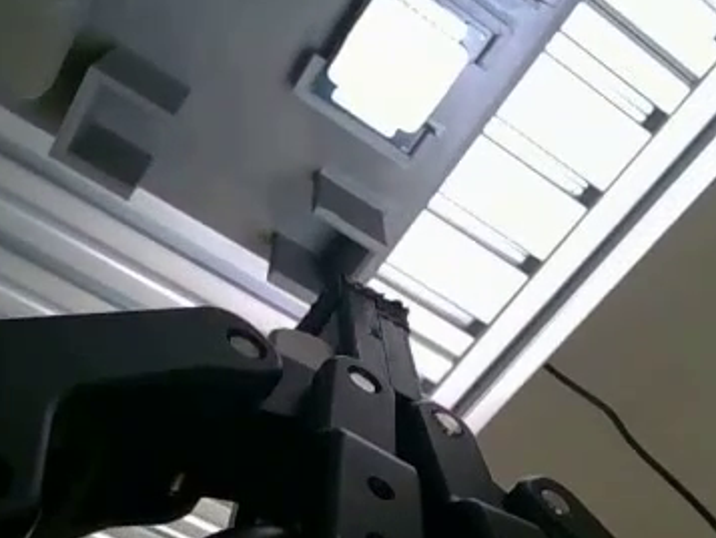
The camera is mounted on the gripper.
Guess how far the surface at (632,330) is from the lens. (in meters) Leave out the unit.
1.323
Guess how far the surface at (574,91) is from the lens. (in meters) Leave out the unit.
0.334
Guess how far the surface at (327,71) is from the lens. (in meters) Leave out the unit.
0.306
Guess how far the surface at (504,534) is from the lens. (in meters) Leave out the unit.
0.092
